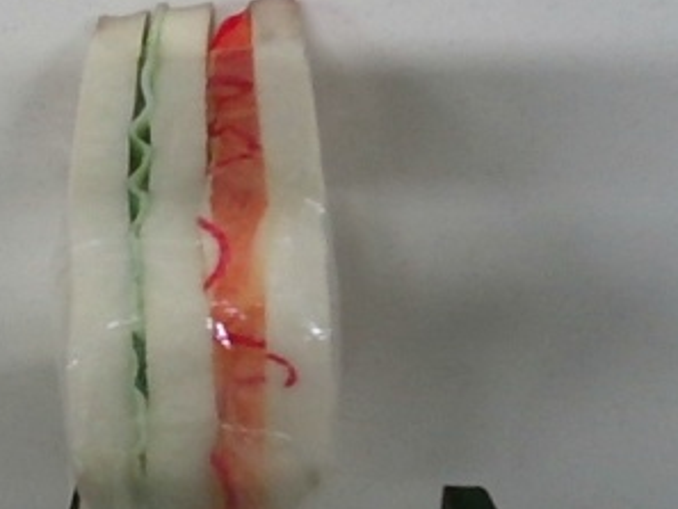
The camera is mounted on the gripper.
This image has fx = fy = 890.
1. Is the surface at (635,206) in front of the sandwich @ (199,384), as seen from the camera? (Y/N)
N.
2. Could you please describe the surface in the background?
A plain, whitish-grey surface
3. Tell me by how much the surface at (608,343) is farther from the camera than the surface at (62,297). Measure in mm.
77 millimeters.
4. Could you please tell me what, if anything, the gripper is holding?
It doesn't appear to be holding anything, as there is a clear gap beside the dark tip at the bottom right.
5. Guess how far the surface at (535,14) is from the lens. Measure in mm.
208 millimeters.
6. Which is the more faraway one, the surface at (432,411) or the surface at (192,411)?
The surface at (432,411).
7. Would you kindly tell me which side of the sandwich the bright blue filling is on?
There is no blue filling; the visible fillings are green on the left and orange-red on the right.
